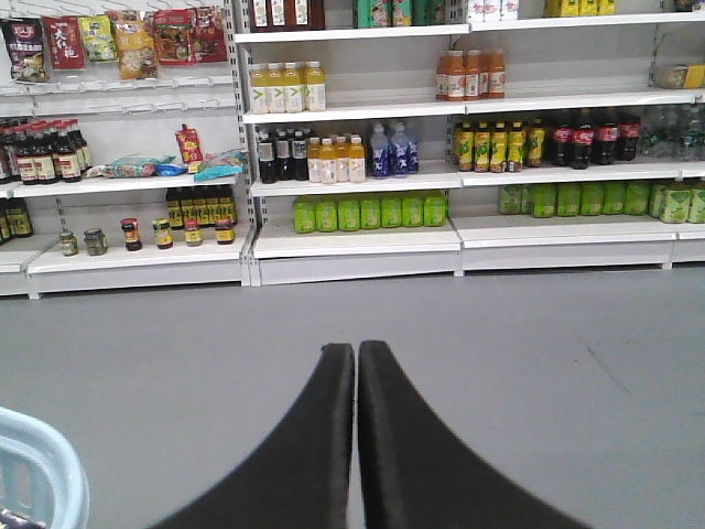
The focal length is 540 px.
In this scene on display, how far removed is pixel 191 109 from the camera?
8.198 feet

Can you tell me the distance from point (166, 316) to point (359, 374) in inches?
87.23

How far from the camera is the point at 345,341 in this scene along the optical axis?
1941 millimetres

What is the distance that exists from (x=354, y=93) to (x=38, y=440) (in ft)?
7.636

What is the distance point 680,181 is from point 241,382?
2019mm

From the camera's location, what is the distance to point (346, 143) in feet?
7.535

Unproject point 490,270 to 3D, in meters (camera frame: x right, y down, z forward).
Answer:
(0.623, 0.104, 2.415)

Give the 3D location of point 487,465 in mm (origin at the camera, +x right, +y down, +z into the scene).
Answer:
(18, 29, 73)

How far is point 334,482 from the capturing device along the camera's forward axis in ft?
0.221

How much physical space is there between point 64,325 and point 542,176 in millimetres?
2018

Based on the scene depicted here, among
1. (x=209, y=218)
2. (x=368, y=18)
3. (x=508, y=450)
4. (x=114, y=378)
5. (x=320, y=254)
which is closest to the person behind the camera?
(x=508, y=450)

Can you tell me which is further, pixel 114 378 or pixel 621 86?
pixel 621 86

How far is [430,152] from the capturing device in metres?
2.577

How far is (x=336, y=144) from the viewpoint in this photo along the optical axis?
7.544 ft

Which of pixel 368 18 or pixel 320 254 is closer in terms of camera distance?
pixel 368 18

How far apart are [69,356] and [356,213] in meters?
1.262

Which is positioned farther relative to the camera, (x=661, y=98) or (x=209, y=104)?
(x=209, y=104)

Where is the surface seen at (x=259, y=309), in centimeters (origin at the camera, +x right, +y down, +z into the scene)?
(-36.7, 25.1, 219.9)

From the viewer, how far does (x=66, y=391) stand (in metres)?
1.745

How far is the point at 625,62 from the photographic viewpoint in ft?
7.966

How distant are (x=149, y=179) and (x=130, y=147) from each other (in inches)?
13.63

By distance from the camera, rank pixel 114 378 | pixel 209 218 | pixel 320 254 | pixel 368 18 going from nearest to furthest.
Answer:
pixel 114 378, pixel 368 18, pixel 320 254, pixel 209 218

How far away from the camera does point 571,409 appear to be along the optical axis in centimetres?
155.1
